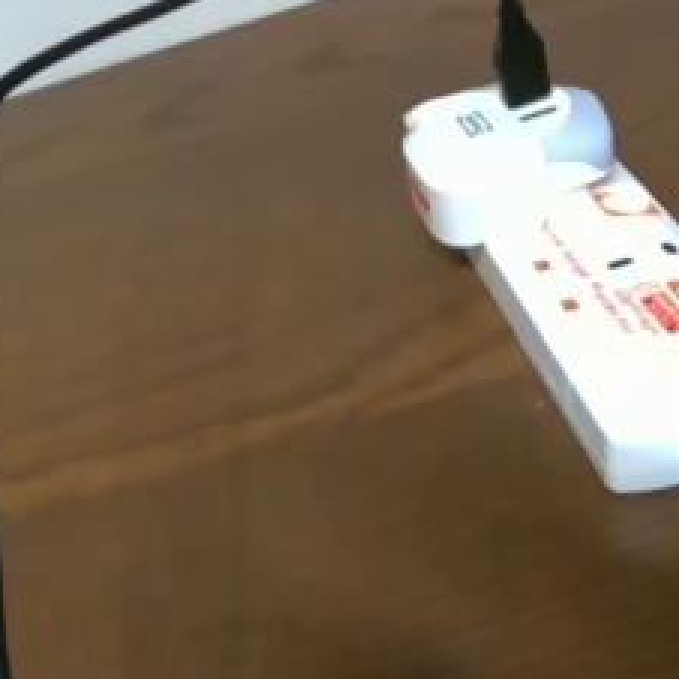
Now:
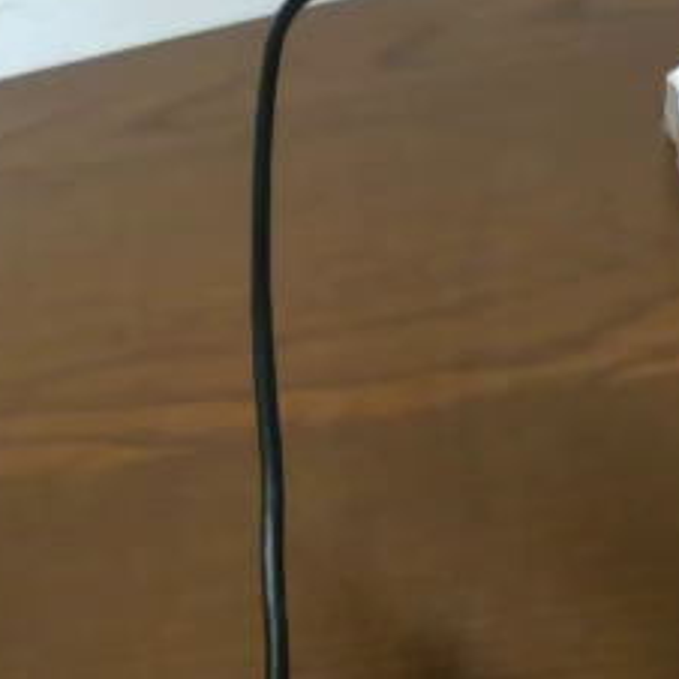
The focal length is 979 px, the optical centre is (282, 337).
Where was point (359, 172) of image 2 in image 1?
[132, 236]
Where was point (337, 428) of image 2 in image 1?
[114, 494]
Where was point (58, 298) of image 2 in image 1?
out of view
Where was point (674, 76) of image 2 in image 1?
[407, 118]
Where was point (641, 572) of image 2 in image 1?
[398, 597]
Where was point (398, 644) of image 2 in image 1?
out of view
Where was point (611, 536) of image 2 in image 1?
[370, 566]
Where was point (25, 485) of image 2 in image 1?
out of view
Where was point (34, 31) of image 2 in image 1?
out of view
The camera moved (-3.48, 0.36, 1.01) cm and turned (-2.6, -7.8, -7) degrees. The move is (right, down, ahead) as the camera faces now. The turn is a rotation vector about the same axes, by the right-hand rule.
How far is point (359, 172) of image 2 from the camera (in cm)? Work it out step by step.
Same point in image 1: (132, 236)
Lens distortion: small
Without the rotation = (132, 236) rotated by (2.6, 7.8, 7) degrees = (282, 183)
Parallax in x = 282 - 359 = -77 px
Pixels from centre = 282 - 282 = 0 px
Depth = (focal length * move right - pixels from centre * move ahead) / parallax = (979 * (-3.48) - 0 * 1.01) / (-77) = (-3406.92 - 0) / (-77) = -3406.92 / (-77) = 44.2 cm
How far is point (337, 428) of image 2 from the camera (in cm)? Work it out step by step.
Same point in image 1: (114, 494)
Lens distortion: small
Without the rotation = (114, 494) rotated by (2.6, 7.8, 7) degrees = (234, 434)
Parallax in x = 234 - 337 = -103 px
Pixels from centre = 234 - 282 = -48 px
Depth = (focal length * move right - pixels from centre * move ahead) / parallax = (979 * (-3.48) - (-48) * 1.01) / (-103) = (-3406.92 - (-48.48)) / (-103) = -3358.44 / (-103) = 32.6 cm
